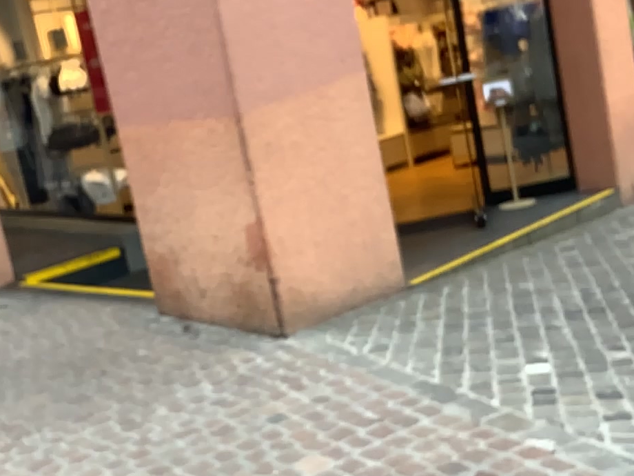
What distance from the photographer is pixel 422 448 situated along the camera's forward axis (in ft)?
12.0

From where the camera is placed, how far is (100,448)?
13.5 feet

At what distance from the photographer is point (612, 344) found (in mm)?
4452

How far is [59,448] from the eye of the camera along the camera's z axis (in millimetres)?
4161

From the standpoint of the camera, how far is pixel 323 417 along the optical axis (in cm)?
407

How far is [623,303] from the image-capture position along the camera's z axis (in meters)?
5.06
